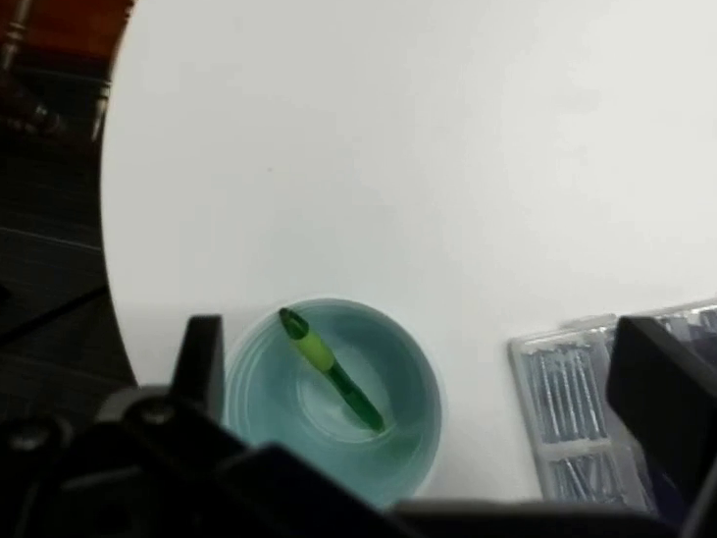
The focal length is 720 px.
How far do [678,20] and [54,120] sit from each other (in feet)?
2.416

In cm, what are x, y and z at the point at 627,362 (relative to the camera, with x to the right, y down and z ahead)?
(5.6, 2.0, 16.0)

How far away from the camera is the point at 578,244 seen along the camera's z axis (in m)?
0.398

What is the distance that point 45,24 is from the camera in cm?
116.8

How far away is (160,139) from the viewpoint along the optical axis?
423 millimetres

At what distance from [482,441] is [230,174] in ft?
0.674

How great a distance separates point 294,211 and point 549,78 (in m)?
0.157

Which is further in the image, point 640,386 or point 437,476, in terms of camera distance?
point 437,476

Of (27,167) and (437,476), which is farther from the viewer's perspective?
(27,167)

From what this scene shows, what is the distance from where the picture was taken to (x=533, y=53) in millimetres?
407

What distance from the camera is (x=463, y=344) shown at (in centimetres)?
40.0

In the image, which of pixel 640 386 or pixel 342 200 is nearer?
pixel 640 386

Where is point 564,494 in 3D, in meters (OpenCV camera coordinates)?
(0.104, 0.115, 0.382)

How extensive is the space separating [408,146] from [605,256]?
120 mm

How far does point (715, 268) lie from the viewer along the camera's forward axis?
1.281 feet

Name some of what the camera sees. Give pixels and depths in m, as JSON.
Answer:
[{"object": "pen", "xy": [332, 368], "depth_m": 0.329}]

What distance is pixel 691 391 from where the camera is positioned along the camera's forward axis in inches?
5.36

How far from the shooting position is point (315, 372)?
395mm
